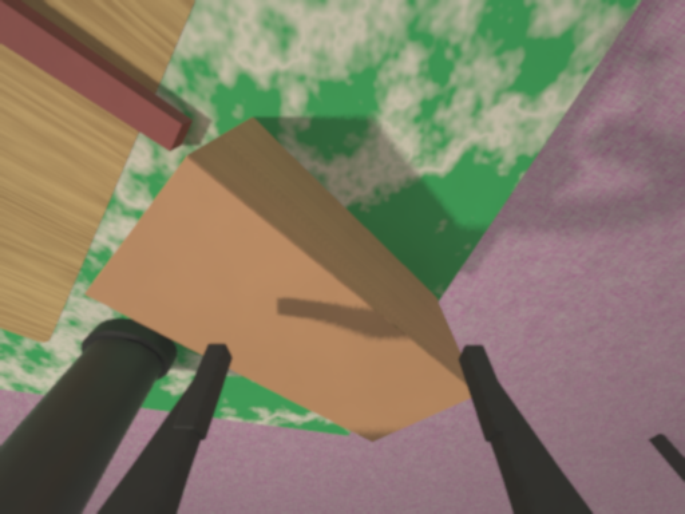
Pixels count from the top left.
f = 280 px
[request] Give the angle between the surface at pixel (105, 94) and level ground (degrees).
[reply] 0
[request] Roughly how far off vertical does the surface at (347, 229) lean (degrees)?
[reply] 0
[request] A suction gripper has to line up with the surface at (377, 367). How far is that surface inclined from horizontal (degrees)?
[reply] 0
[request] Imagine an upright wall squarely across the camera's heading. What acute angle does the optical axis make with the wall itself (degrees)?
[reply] 34
